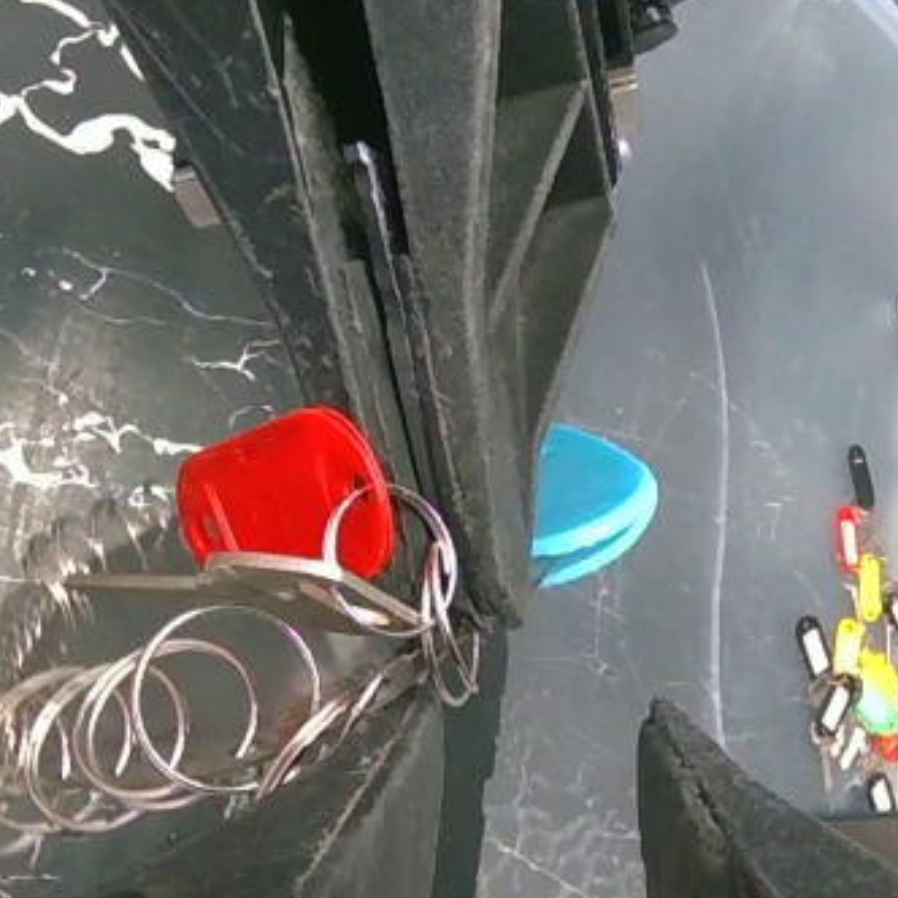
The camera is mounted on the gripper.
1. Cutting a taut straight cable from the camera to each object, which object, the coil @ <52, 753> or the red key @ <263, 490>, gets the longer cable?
the coil
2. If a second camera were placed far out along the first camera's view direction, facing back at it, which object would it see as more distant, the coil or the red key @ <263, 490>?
the red key
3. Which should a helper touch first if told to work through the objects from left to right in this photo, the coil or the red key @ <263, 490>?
the coil
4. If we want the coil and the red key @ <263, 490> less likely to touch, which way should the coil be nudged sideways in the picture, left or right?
left
